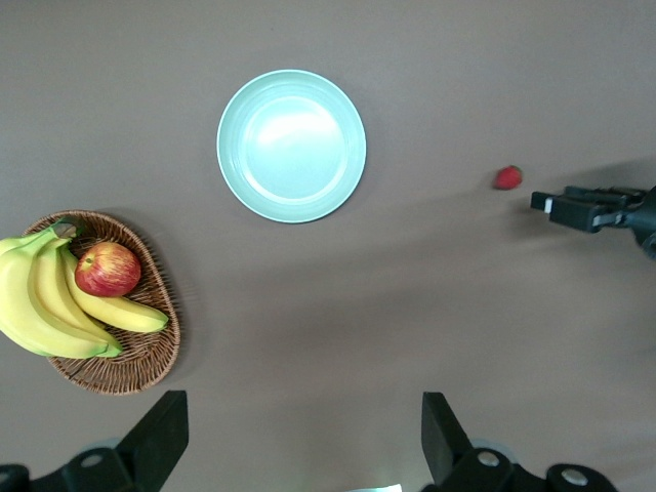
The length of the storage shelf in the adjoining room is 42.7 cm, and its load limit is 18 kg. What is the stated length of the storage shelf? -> 42.7 cm
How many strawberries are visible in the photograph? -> One strawberry
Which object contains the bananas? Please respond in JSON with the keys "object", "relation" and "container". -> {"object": "bananas", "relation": "in", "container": "wicker basket"}
I need to know whether the plate located at column 292, row 146 is less than 200 millimetres from the hand's fingertips. -> No
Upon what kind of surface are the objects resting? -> A plain grey surface
